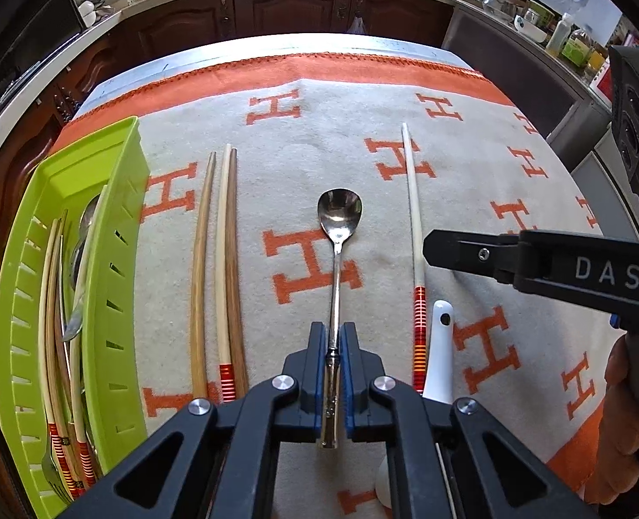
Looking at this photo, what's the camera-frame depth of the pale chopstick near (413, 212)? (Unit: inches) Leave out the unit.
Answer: 6.5
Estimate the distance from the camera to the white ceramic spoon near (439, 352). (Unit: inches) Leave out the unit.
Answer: 4.9
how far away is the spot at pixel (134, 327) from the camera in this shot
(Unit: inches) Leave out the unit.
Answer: 4.8
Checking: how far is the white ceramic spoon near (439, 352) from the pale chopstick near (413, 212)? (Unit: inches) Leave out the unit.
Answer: 3.5
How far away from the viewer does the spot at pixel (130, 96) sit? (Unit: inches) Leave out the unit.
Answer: 8.7
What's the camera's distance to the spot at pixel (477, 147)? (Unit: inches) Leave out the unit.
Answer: 8.2
